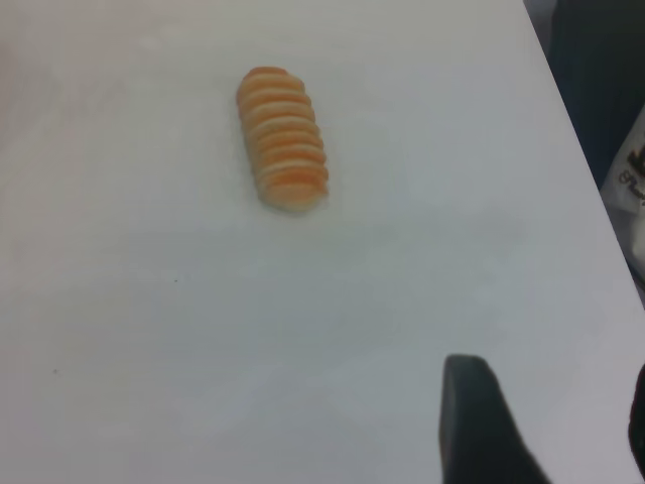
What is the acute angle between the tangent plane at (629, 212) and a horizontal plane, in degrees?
90 degrees
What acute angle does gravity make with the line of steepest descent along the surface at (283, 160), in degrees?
83 degrees
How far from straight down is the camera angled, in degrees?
31 degrees
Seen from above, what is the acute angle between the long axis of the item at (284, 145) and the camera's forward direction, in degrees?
18 degrees
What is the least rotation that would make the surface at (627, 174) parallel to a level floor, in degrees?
87 degrees
